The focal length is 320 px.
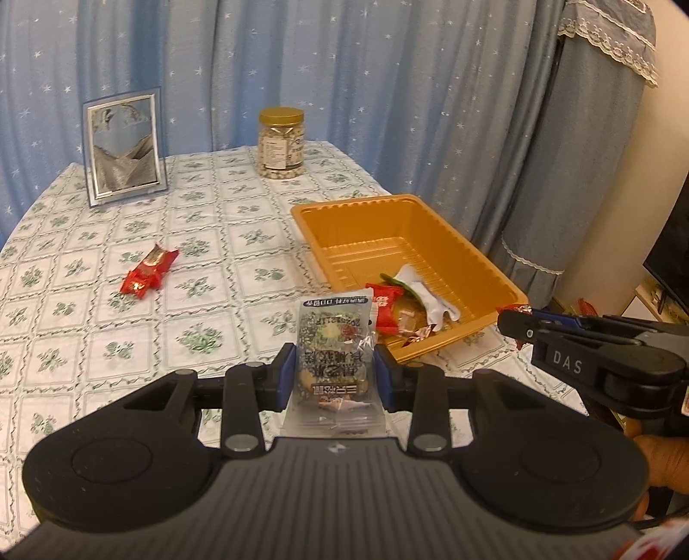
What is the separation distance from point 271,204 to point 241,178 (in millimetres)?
133

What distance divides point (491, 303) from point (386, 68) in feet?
2.78

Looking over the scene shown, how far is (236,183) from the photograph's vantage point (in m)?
0.61

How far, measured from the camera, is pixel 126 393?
0.849 ft

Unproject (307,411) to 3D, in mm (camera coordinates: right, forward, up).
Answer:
(-13, 132, -61)

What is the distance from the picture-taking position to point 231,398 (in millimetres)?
79

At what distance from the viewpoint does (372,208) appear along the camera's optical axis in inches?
19.00

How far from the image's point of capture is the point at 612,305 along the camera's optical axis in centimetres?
112.9

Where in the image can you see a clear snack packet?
(334,345)

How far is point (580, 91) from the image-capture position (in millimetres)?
752

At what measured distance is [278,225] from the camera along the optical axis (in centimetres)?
50.8

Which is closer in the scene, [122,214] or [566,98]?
[122,214]

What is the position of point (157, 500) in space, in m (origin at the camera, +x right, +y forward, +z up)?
(-0.031, 0.039, -0.040)

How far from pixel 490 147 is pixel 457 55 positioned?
414mm

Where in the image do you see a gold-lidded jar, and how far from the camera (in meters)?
(281, 142), 0.599 meters

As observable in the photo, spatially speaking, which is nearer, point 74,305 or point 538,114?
point 74,305

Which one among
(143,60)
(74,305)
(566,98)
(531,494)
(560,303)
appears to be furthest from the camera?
(560,303)

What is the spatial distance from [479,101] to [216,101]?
3.189 feet

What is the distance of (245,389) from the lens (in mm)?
85

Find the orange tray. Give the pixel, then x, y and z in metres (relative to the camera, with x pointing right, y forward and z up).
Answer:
(358, 211), at (0.032, 0.474, 0.091)
